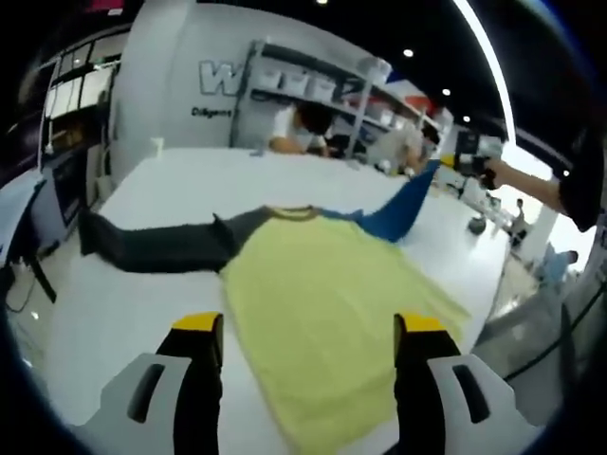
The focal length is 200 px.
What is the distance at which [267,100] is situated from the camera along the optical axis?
7.610 feet

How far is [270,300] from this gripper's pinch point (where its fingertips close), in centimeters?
13.2

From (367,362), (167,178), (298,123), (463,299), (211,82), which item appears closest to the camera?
(367,362)

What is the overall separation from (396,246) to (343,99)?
3227mm

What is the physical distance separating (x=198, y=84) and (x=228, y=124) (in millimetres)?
720

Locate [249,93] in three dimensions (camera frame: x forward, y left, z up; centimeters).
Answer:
(167.1, 59.1, 137.1)

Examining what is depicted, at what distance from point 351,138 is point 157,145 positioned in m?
2.454

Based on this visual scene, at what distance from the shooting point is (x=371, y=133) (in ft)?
10.495

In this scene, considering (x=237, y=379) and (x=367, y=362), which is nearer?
(x=237, y=379)

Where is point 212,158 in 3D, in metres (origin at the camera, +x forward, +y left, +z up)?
(0.739, 0.394, 0.286)

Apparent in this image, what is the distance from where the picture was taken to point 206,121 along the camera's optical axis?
6.859 ft

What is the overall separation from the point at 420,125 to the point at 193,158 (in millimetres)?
3770

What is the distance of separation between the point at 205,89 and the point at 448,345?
2.849 m

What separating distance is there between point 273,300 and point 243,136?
2523mm

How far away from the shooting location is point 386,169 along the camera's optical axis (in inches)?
52.93

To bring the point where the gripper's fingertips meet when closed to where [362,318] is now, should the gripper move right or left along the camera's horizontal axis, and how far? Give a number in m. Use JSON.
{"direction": "right", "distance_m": 0.077}

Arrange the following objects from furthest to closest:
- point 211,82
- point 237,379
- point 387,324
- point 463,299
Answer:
point 211,82 > point 463,299 > point 387,324 > point 237,379

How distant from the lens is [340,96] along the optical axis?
2.757m

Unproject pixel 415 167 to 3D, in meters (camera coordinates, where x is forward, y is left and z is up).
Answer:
(1.727, -1.065, 0.595)

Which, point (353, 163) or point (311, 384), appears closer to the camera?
point (311, 384)

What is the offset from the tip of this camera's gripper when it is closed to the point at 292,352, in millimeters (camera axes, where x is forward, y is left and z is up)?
(63, 14, -83)

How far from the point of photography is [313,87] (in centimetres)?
194.8

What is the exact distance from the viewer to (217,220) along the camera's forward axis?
336 millimetres

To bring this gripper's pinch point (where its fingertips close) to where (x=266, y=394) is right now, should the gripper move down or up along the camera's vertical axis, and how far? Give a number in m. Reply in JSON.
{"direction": "down", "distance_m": 0.106}

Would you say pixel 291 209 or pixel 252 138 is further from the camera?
pixel 252 138

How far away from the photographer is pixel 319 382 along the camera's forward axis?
0.160m

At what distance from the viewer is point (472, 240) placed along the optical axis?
667 mm
